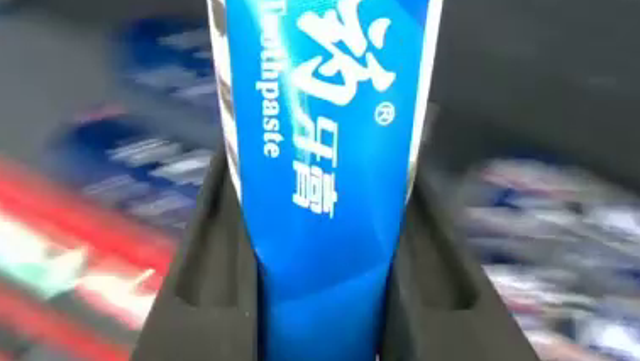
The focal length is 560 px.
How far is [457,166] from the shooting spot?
0.453 metres

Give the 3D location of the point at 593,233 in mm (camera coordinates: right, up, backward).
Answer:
(170, -33, -375)

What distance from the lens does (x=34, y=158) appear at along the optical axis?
395 mm

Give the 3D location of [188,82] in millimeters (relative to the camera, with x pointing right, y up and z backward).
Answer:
(-100, 73, -412)

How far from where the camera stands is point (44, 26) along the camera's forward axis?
478mm

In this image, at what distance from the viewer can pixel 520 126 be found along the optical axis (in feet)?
1.603

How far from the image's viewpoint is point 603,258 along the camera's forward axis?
1.238 ft

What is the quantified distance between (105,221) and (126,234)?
0.017 metres

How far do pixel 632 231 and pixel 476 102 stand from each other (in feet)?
0.554

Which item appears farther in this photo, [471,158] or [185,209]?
[471,158]

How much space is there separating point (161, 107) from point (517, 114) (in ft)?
0.978

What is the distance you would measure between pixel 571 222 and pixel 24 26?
0.466 metres

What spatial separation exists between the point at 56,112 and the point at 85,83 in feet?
0.121

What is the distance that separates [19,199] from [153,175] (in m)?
0.127

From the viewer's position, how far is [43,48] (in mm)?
462

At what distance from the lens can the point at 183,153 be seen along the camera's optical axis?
349 mm

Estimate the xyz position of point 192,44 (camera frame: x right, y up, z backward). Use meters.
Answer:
(-0.096, 0.100, -0.406)

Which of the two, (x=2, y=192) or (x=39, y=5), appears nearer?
(x=2, y=192)

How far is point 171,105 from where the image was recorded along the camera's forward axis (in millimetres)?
433

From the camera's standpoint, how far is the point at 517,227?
38.6 centimetres
